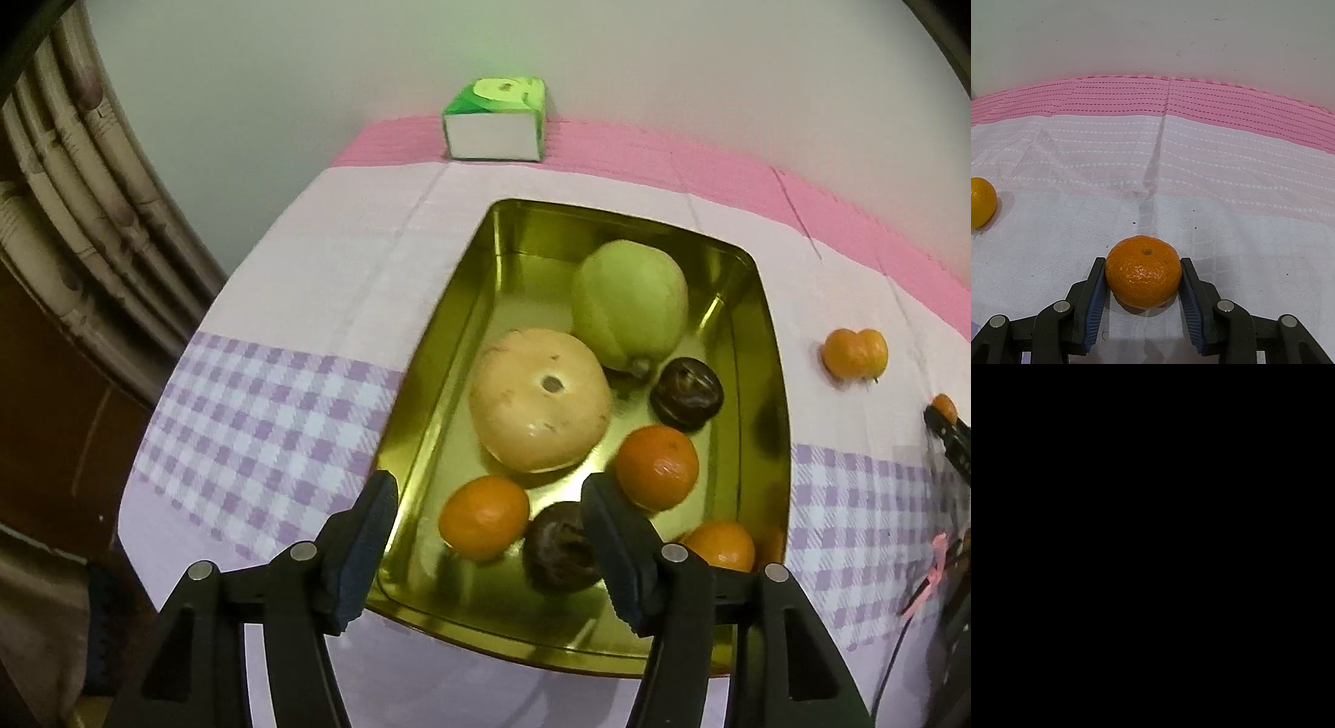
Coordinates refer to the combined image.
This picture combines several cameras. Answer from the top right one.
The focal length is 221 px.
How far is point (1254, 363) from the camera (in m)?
0.05
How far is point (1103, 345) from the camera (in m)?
0.10
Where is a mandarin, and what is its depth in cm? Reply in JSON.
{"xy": [1143, 272], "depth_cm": 9.4}
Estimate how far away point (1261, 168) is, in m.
0.18
